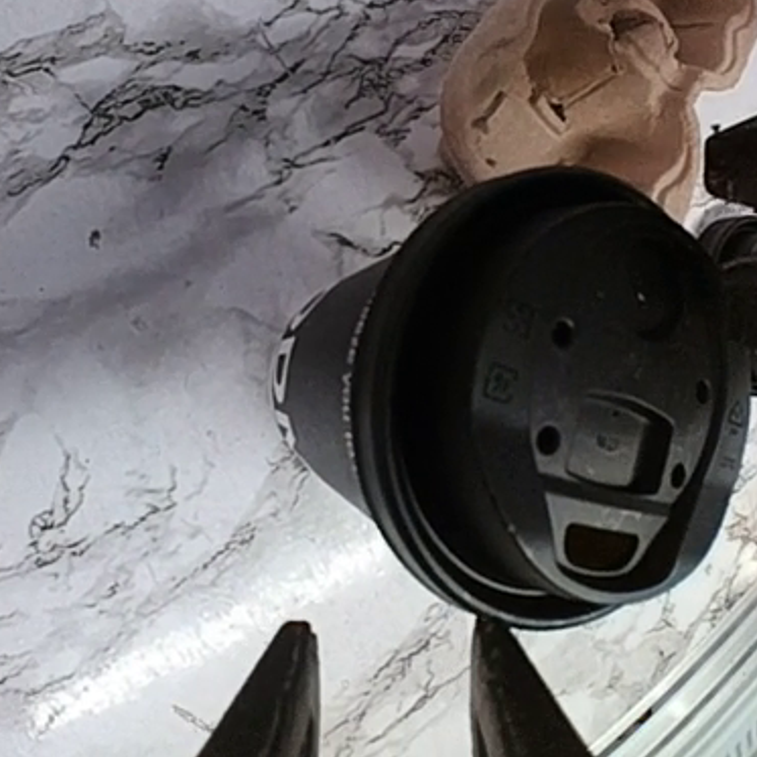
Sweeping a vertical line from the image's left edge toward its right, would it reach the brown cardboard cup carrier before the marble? no
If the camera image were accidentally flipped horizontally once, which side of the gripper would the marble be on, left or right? right
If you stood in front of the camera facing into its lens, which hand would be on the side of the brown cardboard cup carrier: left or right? left
